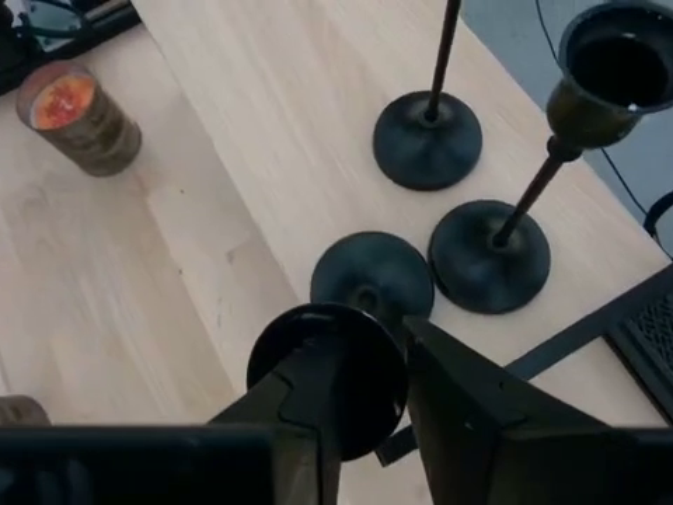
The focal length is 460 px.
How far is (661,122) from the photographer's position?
1.361 metres

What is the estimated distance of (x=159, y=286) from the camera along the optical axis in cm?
43.4

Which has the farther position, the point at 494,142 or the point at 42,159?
the point at 42,159

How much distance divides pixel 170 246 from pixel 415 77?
11.13 inches

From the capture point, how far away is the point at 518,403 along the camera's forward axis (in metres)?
0.062

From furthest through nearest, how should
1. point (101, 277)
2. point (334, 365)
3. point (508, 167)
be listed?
point (101, 277) → point (508, 167) → point (334, 365)

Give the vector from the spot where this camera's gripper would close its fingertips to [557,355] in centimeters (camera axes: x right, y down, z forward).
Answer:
(9.8, 3.1, 10.9)

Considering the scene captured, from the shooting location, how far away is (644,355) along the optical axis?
14.48 inches

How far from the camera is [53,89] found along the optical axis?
0.410m

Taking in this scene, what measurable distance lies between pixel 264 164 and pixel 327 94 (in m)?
0.066

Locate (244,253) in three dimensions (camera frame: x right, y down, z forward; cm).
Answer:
(-9.0, 0.1, 43.7)

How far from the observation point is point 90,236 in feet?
1.493

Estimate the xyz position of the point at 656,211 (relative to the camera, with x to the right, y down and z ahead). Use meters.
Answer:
(0.847, -0.110, 1.197)

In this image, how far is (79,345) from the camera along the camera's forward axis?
1.390ft

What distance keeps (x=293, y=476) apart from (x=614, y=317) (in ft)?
0.734

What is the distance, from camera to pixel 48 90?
0.410 meters

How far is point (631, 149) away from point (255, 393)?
158.3 cm

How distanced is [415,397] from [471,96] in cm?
25.8

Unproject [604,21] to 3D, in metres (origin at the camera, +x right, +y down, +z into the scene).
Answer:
(0.069, -0.060, 0.117)

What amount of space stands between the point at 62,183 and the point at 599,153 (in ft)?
4.542

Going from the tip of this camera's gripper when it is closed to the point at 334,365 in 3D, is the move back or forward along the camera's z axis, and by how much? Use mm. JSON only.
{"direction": "back", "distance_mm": 32}

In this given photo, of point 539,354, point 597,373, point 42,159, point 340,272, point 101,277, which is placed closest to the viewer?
point 539,354

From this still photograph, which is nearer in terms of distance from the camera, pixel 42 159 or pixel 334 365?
pixel 334 365

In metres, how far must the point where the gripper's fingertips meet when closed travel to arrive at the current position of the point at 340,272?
0.151

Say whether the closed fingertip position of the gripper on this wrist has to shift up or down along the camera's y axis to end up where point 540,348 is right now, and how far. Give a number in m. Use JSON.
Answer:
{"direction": "down", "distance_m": 0.028}

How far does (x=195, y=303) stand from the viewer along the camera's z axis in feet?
1.400

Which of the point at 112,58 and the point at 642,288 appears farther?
the point at 112,58
